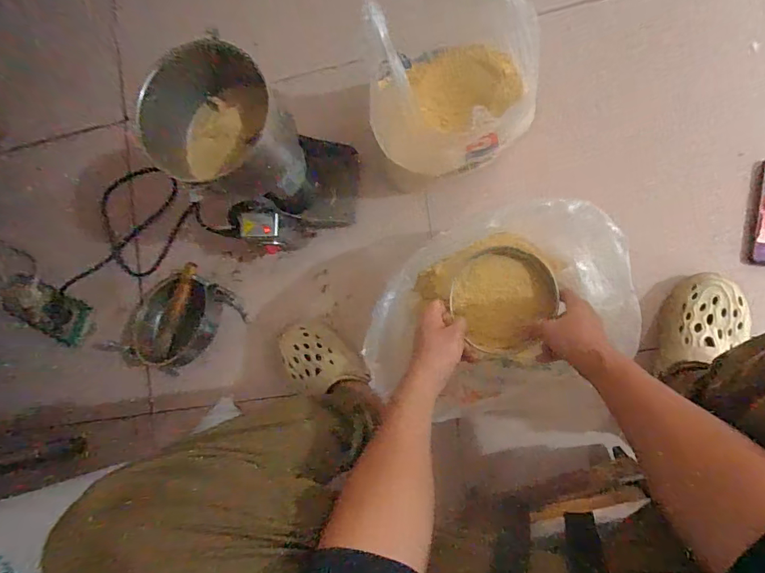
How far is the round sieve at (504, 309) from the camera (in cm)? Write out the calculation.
Edge pixels: (504, 245), (504, 357)
True span ≈ 15.1 cm
Span in the image = 357 - 245 = 112 px
Focal length ≈ 440 px
Distance from the camera = focal length × true span / span in the image = 440 × 15.1 / 112 = 59.3 cm
